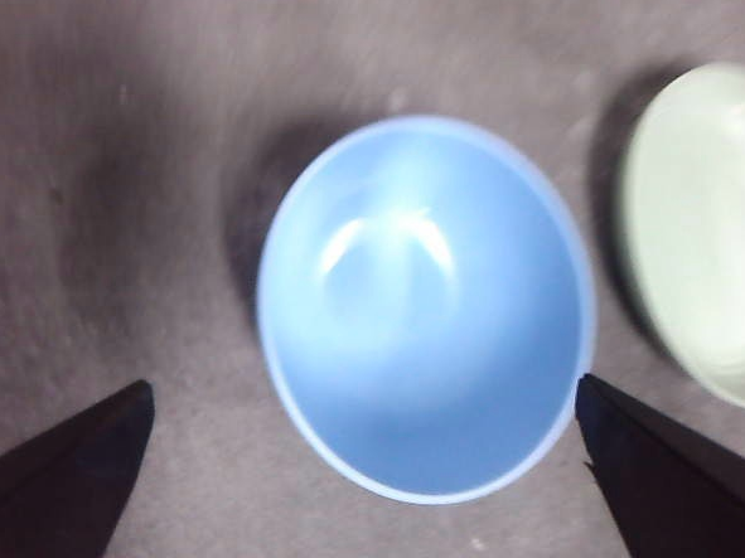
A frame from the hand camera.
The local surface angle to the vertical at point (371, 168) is 22°.
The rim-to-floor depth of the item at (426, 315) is 2.0 inches.
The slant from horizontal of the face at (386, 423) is 53°.
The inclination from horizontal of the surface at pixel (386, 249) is 7°.
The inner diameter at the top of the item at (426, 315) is 5.2 inches.
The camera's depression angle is 65°.
